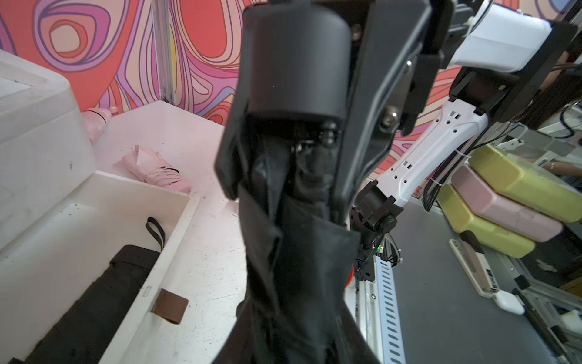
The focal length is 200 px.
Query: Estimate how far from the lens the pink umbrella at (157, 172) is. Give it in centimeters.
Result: It's 43.5 centimeters away.
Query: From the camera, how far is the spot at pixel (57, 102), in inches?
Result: Around 7.3 inches.
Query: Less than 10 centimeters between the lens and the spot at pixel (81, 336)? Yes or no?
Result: no
